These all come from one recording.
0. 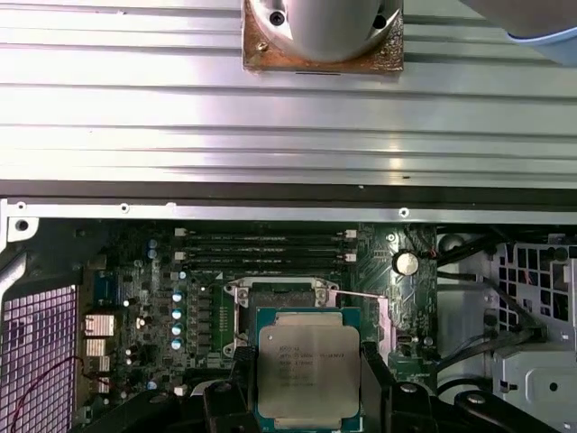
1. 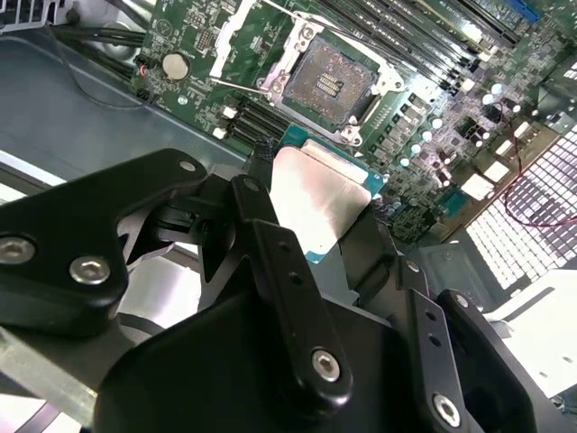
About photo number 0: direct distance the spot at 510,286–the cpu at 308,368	258 mm.
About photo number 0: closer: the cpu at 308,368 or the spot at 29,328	The cpu at 308,368.
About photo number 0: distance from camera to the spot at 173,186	174 mm.
